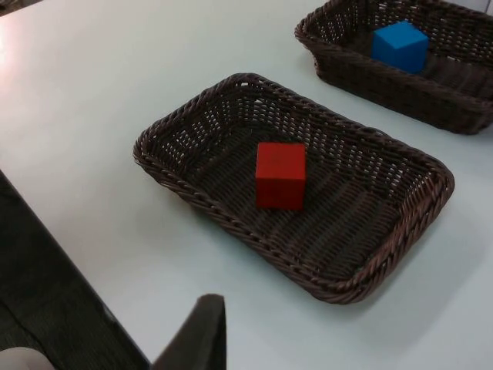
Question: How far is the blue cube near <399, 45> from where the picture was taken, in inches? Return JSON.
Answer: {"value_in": 23.2}

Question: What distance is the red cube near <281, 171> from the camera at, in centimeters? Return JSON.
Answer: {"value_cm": 46.7}

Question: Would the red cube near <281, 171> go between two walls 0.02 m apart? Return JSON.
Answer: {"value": false}

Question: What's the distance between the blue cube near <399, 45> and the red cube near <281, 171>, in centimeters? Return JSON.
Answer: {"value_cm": 25.8}

